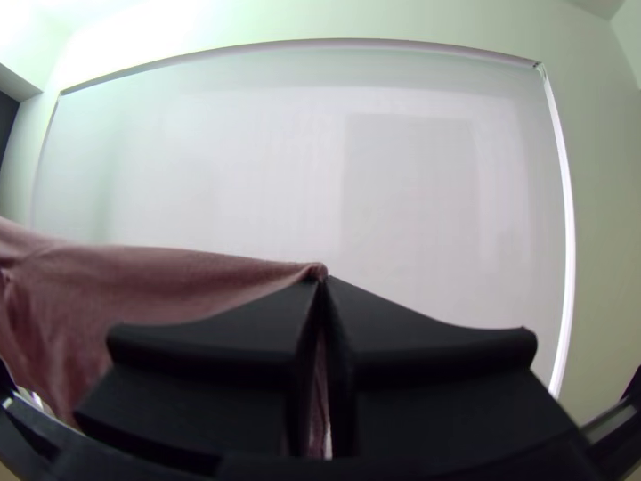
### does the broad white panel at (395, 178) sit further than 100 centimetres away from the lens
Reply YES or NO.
NO

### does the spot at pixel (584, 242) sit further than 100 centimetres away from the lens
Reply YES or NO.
NO

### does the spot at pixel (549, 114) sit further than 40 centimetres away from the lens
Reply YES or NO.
YES

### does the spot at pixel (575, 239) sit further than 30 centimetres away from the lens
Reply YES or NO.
YES

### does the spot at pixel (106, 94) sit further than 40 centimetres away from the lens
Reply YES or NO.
YES

